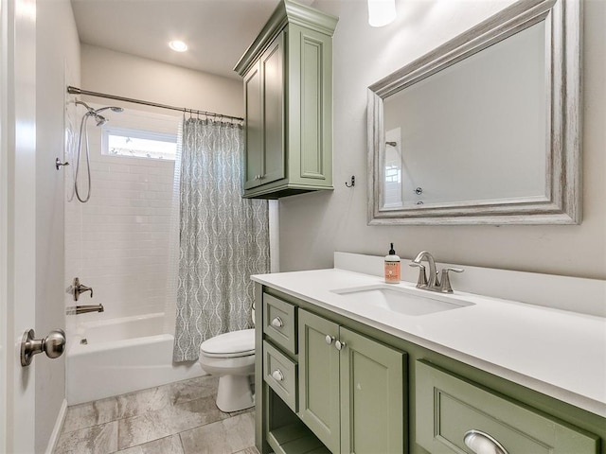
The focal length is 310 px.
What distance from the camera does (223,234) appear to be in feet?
8.27

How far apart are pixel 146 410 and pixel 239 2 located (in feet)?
9.20

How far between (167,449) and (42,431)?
581mm

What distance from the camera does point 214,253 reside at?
247 centimetres

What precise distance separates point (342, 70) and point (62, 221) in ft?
6.62

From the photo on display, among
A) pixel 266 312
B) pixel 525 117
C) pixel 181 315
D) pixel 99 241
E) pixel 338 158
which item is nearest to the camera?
pixel 525 117

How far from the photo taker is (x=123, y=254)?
2879 millimetres

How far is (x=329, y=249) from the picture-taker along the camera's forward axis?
203cm

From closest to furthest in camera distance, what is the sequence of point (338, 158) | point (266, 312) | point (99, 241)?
point (266, 312) → point (338, 158) → point (99, 241)

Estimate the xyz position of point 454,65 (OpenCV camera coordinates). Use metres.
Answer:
(0.62, -0.66, 1.26)

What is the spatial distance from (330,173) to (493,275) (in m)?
1.15

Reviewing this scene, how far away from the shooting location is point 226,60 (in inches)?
112

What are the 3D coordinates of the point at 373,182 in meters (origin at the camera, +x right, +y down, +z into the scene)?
(0.37, -0.24, 1.63)

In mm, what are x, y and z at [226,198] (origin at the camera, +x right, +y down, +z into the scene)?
(-628, -238, 2531)

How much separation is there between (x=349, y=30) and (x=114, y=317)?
3.02m

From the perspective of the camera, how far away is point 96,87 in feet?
8.67

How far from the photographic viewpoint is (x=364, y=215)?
1744mm

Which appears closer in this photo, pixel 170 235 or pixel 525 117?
pixel 525 117

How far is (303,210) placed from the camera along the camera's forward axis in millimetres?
2328

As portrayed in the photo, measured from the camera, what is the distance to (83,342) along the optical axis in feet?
8.07

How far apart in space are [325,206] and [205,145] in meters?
1.15

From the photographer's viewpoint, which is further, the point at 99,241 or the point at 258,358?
the point at 99,241

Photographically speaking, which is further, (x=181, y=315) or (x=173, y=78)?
(x=173, y=78)
